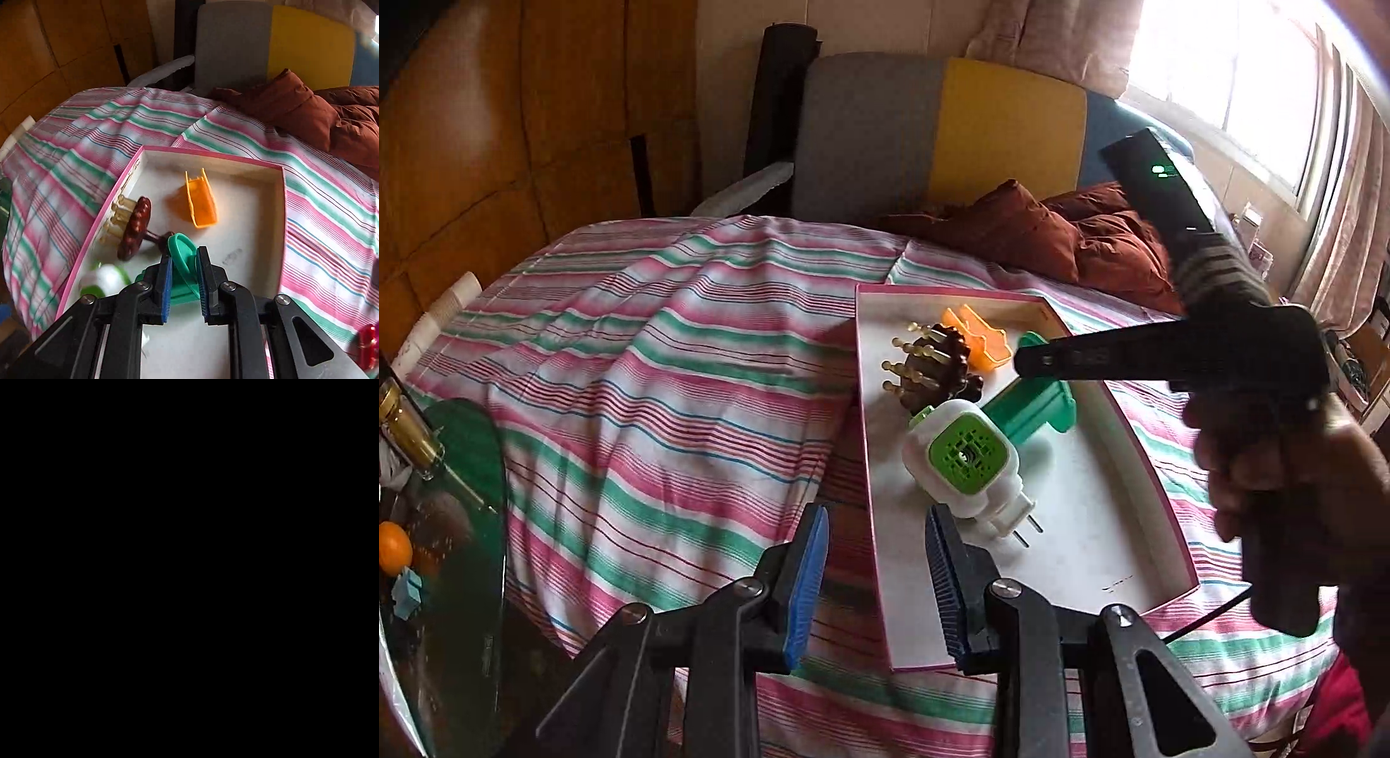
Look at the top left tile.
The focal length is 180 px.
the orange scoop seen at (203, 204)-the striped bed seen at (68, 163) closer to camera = orange scoop
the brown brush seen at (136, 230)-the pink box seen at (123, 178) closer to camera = brown brush
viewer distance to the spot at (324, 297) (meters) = 0.126
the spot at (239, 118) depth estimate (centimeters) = 30.5
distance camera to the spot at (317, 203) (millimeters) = 193
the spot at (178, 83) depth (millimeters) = 915
